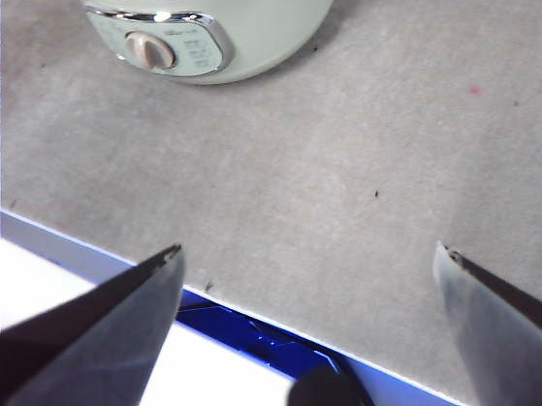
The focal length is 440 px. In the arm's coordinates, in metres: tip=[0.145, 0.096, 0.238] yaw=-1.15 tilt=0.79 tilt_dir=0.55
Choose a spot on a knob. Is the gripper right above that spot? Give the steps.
Knob: pixel (151, 51)
Where the gripper would land: (352, 321)
Offset right in the picture ≈ -0.150 m
Offset up in the picture ≈ 0.198 m
Picture right, in the arm's axes = (cos(yaw), sin(yaw)) = (cos(-1.15), sin(-1.15)) = (0.408, -0.913)
Picture up, in the arm's axes = (-sin(yaw), cos(yaw)) = (0.913, 0.408)
Move = offset right × picture right + offset up × picture up = -0.150 × (0.408, -0.913) + 0.198 × (0.913, 0.408) = (0.120, 0.218) m
Target = tip + move = (0.145, 0.096) + (0.120, 0.218) = (0.265, 0.314) m
Distance to move = √(0.120² + 0.218²) = 0.249 m
Lined up (within 0.02 m)? 0.249 ≥ 0.02, so no
